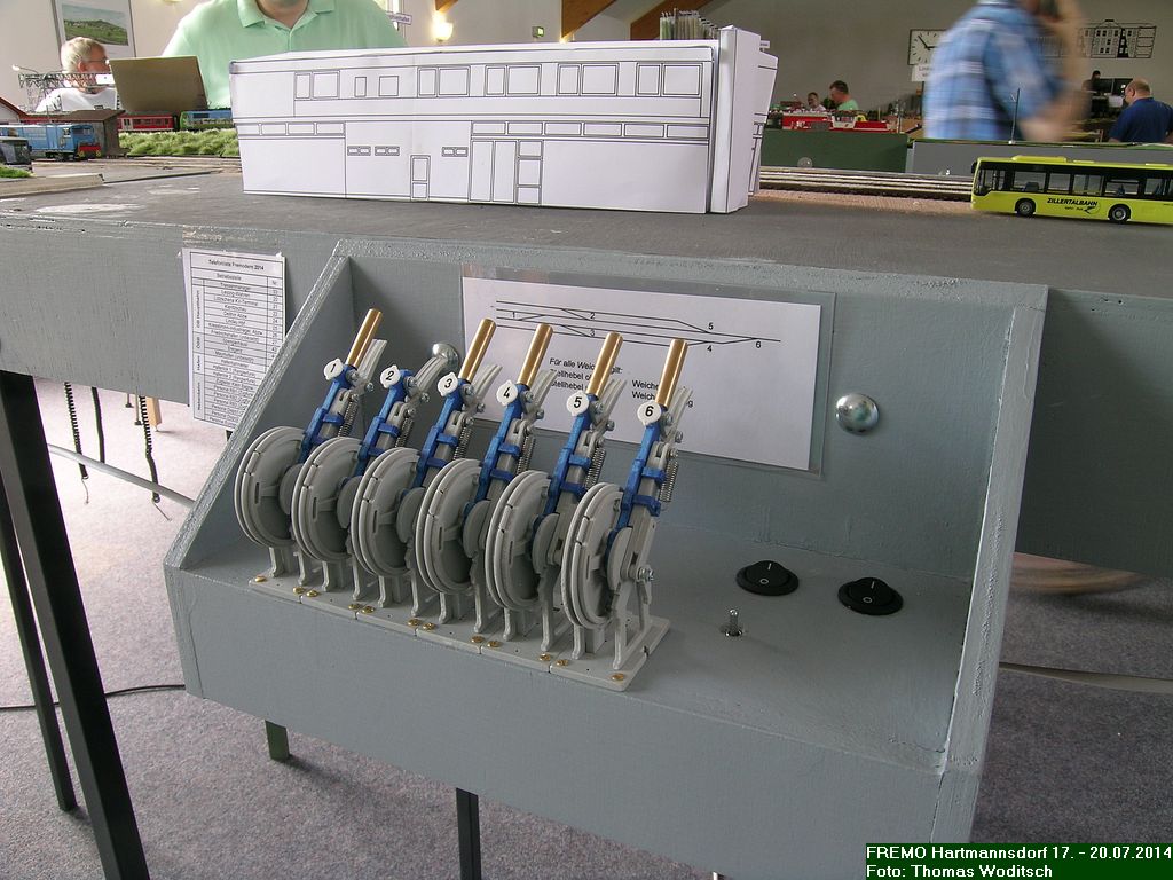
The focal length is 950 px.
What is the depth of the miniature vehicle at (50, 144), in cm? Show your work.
Opposite edges: (0, 137), (98, 137)
Actual size: about 13.8 cm
Size in the image = 98 - 0 = 98 px
Distance = focal length * actual size / size in the image = 950 * 13.8 / 98 = 133.8 cm
